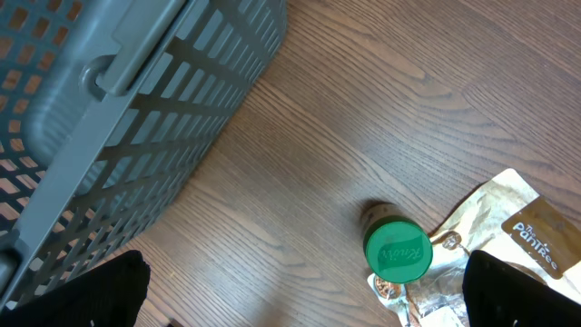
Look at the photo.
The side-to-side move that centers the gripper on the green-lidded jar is 11 cm right.
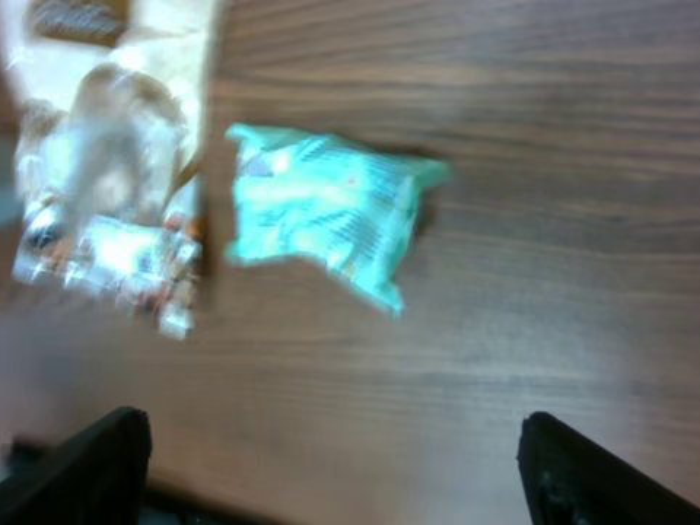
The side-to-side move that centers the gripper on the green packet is 1 cm left.
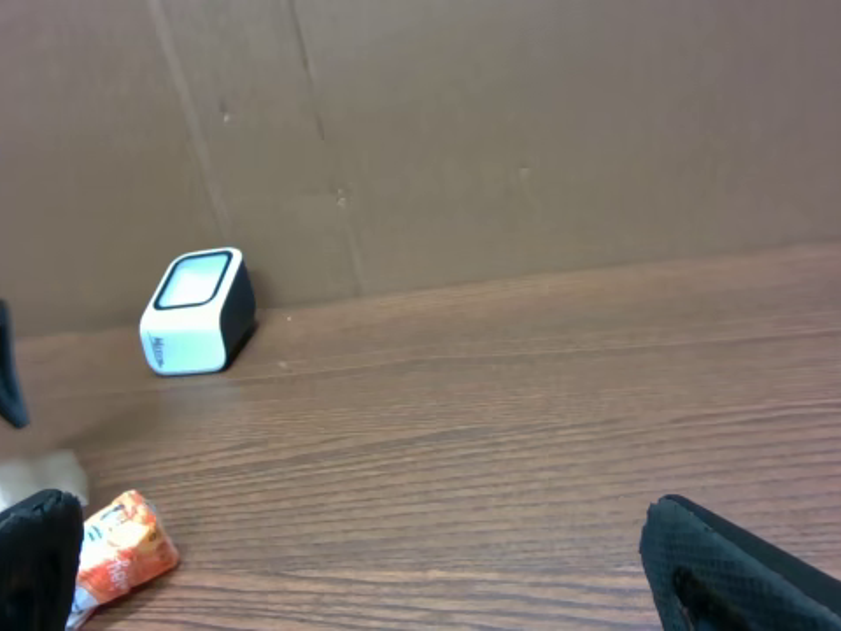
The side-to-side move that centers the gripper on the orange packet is 14 cm left.
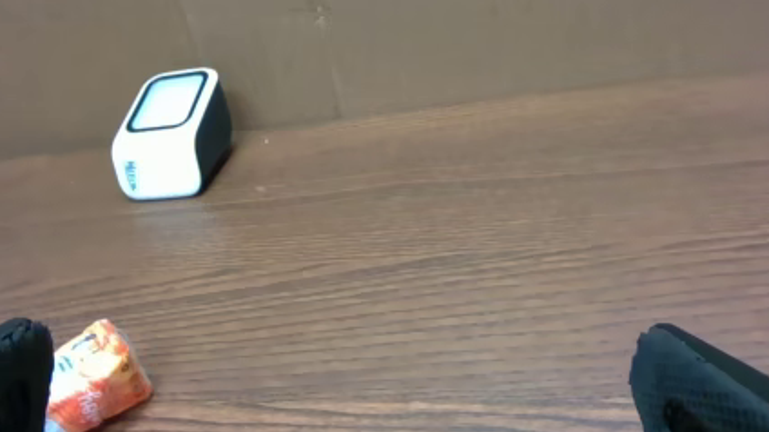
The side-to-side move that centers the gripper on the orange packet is 14 cm left.
